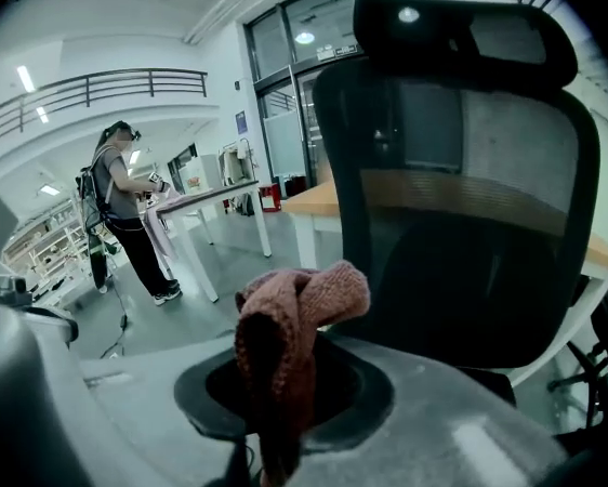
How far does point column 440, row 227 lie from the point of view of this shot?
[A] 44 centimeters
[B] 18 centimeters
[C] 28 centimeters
B
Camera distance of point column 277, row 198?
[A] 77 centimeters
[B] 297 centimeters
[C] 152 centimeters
B
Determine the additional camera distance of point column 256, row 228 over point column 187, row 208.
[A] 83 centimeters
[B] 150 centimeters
B
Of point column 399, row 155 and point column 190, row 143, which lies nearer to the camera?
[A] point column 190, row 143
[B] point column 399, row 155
B
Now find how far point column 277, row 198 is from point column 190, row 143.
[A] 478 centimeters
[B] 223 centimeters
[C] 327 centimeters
C
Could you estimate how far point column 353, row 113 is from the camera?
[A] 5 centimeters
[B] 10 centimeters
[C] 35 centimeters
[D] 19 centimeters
D
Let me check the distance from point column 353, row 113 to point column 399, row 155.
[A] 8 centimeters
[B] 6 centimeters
A
